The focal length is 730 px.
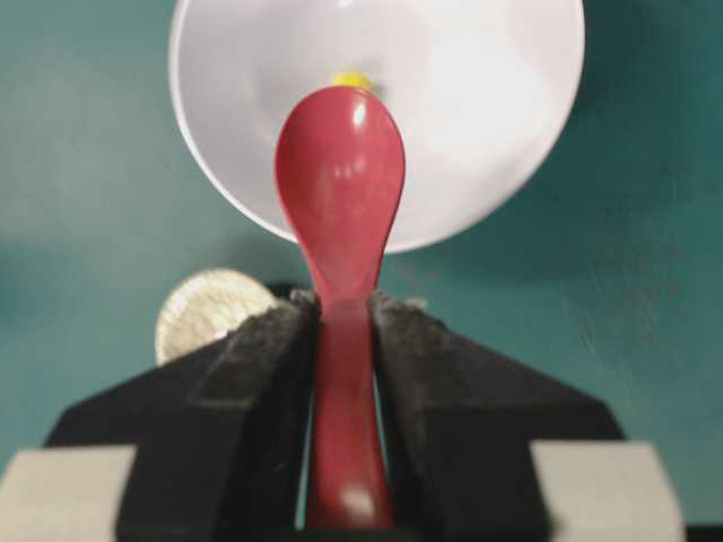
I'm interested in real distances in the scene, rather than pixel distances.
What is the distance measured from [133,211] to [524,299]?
0.629ft

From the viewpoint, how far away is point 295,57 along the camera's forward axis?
0.323m

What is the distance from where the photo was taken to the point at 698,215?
0.310 meters

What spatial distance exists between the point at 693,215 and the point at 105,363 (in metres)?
0.280

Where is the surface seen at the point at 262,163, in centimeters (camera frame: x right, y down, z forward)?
(-3.8, -4.8, 29.8)

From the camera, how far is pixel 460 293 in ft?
1.081

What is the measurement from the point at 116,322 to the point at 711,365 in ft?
0.896

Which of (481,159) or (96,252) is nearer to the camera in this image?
(481,159)

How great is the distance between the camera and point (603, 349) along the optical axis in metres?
0.317

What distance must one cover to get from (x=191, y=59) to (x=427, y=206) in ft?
0.359

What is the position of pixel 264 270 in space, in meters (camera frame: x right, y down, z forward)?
(-0.043, -0.006, 0.347)

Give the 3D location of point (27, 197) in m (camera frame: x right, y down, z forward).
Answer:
(-0.167, -0.043, 0.371)

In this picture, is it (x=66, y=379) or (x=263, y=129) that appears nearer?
(x=263, y=129)

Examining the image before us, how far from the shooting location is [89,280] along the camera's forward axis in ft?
1.197

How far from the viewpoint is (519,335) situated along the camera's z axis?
324 mm

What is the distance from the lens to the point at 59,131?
369mm

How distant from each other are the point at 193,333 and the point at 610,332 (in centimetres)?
18.5

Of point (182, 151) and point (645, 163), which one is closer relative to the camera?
point (645, 163)

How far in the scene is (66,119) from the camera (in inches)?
14.50

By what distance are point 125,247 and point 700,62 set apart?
0.275 meters

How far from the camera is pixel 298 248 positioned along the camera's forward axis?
344 millimetres
